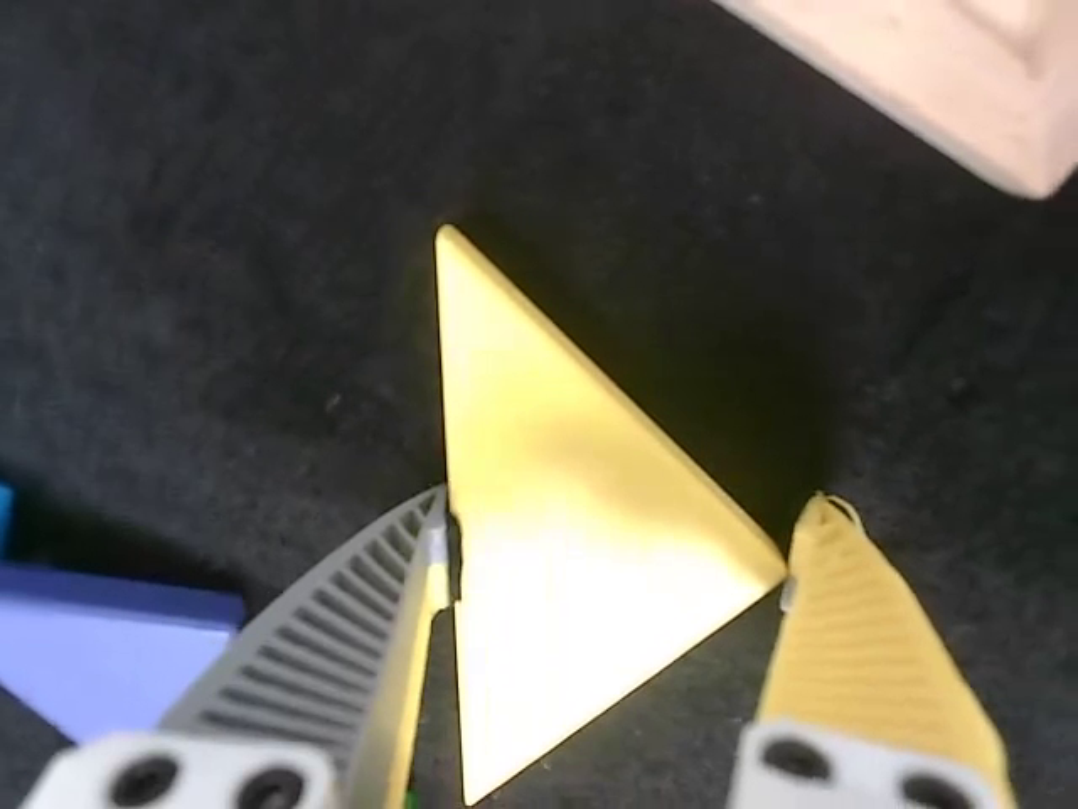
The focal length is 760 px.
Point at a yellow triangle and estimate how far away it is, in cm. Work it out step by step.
Pixel: (608, 555)
Opposite edges: (458, 515), (733, 501)
Span in the image = sqrt((733 - 458)^2 + (515 - 501)^2) = 275 px
Actual span ≈ 3.8 cm
Depth = focal length * actual span / span in the image = 760 * 3.8 / 275 = 10.5 cm
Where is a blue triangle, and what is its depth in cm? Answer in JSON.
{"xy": [98, 653], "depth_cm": 12.0}
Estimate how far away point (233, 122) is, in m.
0.095
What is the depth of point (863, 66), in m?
0.085
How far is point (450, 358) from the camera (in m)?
0.101
